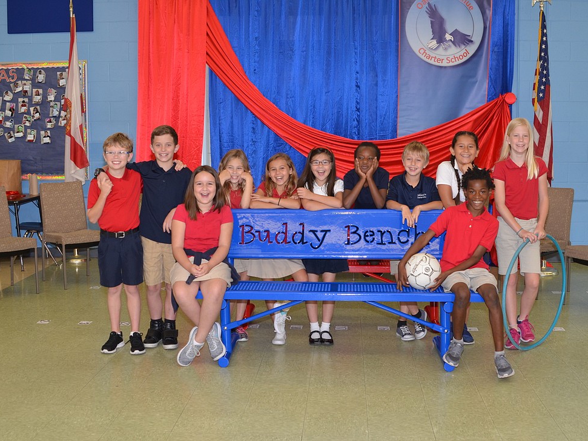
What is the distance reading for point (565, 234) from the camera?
607 cm

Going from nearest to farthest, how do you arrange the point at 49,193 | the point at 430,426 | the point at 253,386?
1. the point at 430,426
2. the point at 253,386
3. the point at 49,193

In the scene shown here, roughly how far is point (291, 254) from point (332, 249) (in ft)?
0.90

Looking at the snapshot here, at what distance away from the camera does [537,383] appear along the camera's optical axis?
11.6 feet

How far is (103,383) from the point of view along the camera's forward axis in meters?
3.60

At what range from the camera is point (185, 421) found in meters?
3.08

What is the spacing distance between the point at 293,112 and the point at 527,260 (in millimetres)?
3593

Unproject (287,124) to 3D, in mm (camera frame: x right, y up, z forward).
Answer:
(-73, 1055, 6970)

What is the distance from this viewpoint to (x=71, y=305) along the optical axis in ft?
17.8

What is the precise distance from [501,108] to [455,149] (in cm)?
281

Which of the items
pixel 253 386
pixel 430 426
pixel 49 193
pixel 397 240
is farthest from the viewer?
pixel 49 193

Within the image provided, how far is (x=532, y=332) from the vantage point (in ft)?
14.3

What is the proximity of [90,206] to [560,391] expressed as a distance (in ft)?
9.82

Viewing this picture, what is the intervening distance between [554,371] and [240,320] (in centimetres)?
195

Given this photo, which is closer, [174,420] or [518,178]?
[174,420]

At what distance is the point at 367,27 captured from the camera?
22.7 feet

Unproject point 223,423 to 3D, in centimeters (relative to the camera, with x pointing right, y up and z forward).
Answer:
(-34, -98, 306)

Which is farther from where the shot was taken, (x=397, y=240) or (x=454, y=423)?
(x=397, y=240)

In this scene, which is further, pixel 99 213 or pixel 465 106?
pixel 465 106

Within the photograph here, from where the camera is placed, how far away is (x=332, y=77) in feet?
22.9

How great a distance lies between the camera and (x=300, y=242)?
14.0 ft

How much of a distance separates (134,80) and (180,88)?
822 millimetres

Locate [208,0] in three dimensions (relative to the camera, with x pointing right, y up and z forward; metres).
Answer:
(-0.94, 2.40, 6.96)
